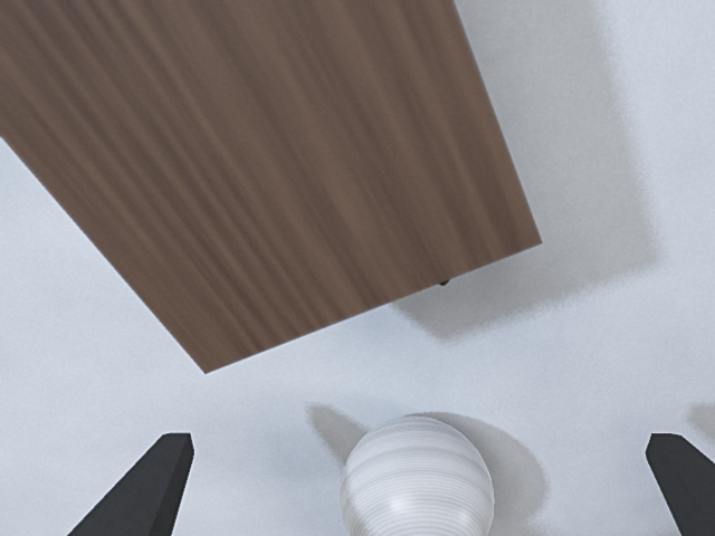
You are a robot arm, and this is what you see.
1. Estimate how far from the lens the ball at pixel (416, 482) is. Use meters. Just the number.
0.133
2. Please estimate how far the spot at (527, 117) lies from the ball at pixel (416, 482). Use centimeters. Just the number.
8.4
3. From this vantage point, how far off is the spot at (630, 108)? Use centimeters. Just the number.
11.5
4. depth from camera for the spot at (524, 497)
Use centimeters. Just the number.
18.3
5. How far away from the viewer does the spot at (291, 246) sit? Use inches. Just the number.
2.8
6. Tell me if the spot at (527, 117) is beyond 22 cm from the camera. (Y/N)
N
